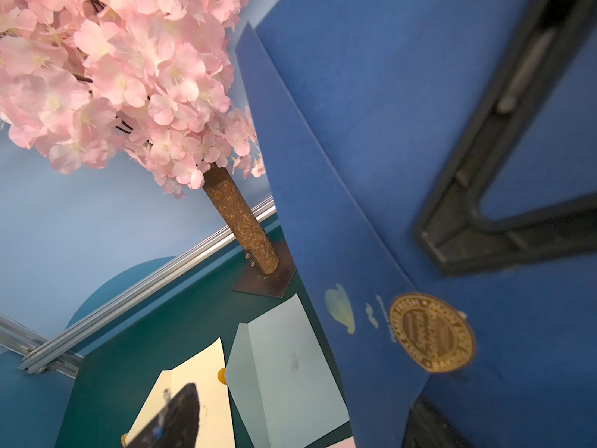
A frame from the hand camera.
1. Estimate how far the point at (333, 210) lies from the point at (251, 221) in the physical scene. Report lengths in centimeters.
38.5 cm
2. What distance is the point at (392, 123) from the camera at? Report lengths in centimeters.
6.7 cm
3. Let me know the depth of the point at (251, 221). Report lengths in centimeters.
45.5 cm
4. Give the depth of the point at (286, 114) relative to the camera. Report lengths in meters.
0.087 m
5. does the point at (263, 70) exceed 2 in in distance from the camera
Yes
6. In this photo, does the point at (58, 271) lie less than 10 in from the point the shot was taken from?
No
